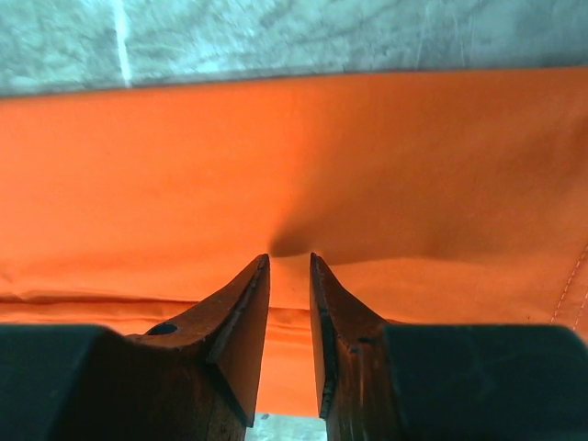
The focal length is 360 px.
The additional distance from the camera to point (48, 228), beyond point (384, 167), is four centimetres.
The distance from the camera to point (478, 279) is fifteen centimetres.
From the viewpoint of this photo, point (509, 279) is fourteen centimetres away.
Point (312, 138) lies at roughly twelve centimetres from the camera.
Going straight from point (305, 62) to point (48, 228) covers fourteen centimetres.
The distance from the camera to point (305, 62) is eleven centimetres.
The straight-line distance between point (437, 234) and point (478, 279) is three centimetres.
